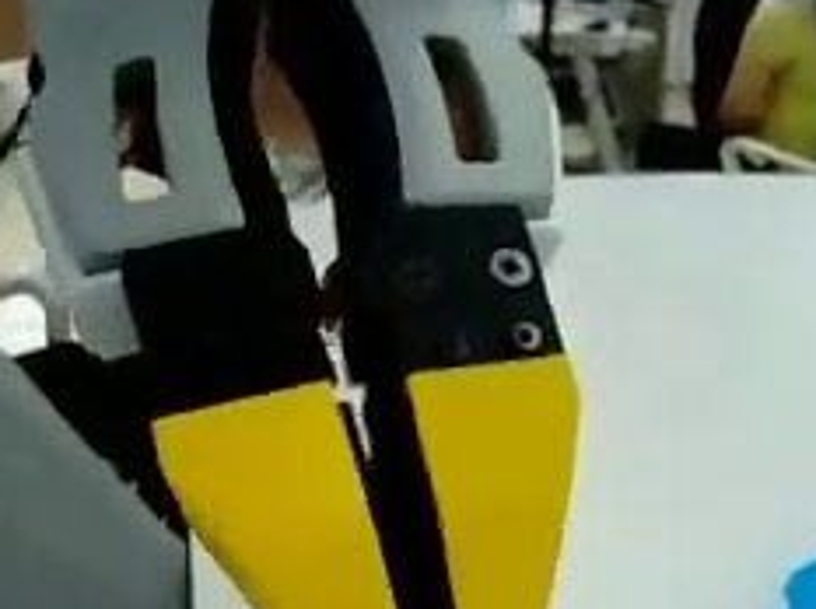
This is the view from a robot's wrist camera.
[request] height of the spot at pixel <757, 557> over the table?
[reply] 0.0 cm
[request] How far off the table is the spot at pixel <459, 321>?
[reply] 22.7 cm
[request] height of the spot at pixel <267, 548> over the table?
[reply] 21.3 cm
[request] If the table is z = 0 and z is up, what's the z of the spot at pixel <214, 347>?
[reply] 22.9 cm
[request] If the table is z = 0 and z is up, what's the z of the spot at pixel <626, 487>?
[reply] 0.0 cm
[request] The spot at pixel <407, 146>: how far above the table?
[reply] 24.4 cm
